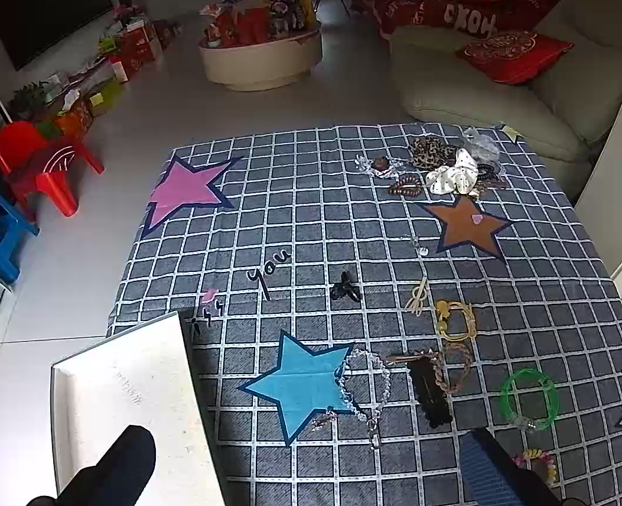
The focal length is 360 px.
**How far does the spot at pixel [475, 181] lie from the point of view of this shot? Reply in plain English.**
22.2 inches.

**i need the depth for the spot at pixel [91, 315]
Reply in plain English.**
About 44.9 inches.

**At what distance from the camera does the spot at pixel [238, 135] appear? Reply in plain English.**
I'd say 70.3 inches.

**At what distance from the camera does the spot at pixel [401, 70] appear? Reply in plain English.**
It's about 46.9 inches away.

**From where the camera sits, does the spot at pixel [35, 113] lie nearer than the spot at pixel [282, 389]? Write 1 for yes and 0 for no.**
0

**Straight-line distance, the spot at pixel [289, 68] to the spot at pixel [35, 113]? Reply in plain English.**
About 73.2 inches apart.

